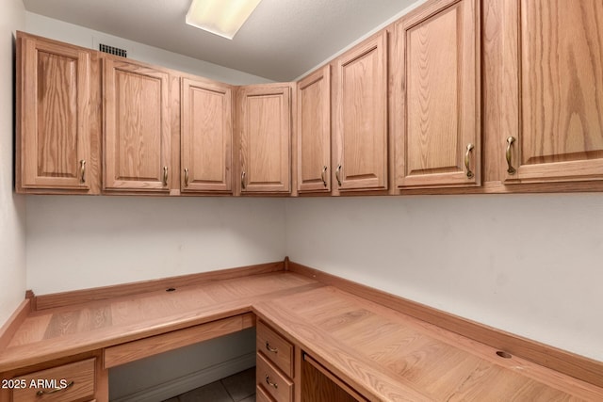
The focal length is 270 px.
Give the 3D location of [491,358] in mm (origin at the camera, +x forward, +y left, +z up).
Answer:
(1111, -779, -646)

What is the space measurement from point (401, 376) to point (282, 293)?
1.03 meters

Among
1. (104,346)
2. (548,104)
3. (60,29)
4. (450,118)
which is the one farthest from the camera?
(60,29)

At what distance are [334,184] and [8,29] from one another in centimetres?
170

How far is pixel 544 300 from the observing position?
1.07 meters

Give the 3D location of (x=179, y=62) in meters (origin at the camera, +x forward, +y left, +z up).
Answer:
(2.03, 0.91, 1.04)

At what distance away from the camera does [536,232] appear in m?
1.09

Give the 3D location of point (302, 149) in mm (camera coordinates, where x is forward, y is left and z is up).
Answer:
(1795, -9, 343)

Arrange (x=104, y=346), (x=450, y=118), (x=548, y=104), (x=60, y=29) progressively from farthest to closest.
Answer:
1. (x=60, y=29)
2. (x=104, y=346)
3. (x=450, y=118)
4. (x=548, y=104)

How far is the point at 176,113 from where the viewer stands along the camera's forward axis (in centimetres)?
169

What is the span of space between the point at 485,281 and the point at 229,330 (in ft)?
4.55

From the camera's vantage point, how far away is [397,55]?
1.22 metres

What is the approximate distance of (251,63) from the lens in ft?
7.05

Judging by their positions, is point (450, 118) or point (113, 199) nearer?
point (450, 118)

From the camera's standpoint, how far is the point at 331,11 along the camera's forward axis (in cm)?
154

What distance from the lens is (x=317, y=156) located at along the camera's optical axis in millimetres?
1666

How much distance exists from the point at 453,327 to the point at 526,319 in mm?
305

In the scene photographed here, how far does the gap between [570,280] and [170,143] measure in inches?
80.0

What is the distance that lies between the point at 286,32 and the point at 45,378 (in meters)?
2.17

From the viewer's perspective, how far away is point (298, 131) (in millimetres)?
1838

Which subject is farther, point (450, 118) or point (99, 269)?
point (99, 269)

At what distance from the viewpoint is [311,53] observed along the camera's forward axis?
2.00 m

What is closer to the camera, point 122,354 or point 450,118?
point 450,118
